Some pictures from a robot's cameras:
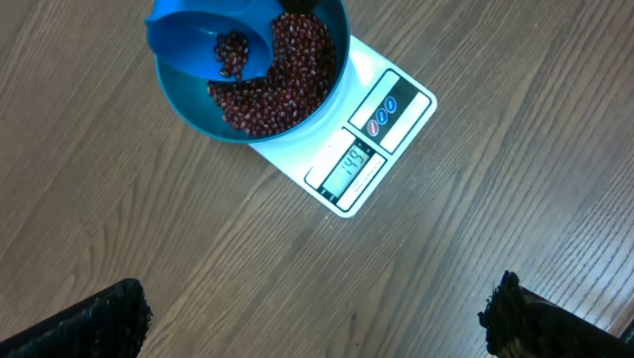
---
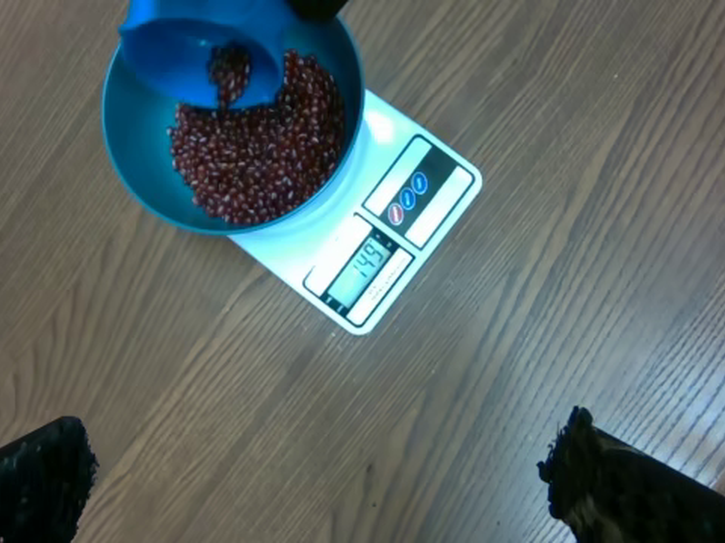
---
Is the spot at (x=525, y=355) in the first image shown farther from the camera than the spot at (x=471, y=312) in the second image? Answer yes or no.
no
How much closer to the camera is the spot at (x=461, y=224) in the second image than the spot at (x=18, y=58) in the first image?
81 millimeters
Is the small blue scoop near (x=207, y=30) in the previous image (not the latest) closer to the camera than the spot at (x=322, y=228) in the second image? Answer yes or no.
yes
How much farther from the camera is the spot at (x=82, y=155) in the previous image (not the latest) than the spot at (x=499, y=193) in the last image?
59 millimeters
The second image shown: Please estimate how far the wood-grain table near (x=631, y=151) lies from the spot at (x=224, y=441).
379 millimeters
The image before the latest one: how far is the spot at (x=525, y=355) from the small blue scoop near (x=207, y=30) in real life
269 millimeters
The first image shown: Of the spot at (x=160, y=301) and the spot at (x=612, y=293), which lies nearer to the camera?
the spot at (x=612, y=293)
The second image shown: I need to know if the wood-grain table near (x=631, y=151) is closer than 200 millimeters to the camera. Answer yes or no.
no
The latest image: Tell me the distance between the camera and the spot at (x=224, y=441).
380 millimeters
